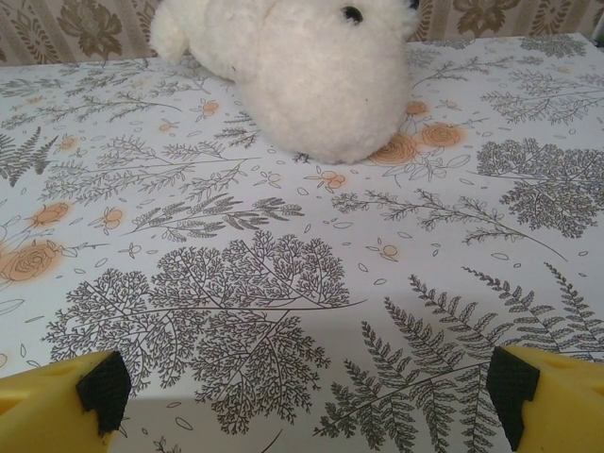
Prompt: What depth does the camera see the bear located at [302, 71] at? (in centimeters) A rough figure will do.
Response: The depth is 20 cm.

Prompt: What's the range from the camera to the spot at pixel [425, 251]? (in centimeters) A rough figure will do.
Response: 20 cm from the camera.

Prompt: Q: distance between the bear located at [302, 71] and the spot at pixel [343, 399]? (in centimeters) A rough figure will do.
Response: Around 16 cm, point to point.

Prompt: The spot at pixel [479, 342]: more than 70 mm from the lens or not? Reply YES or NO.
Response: YES.

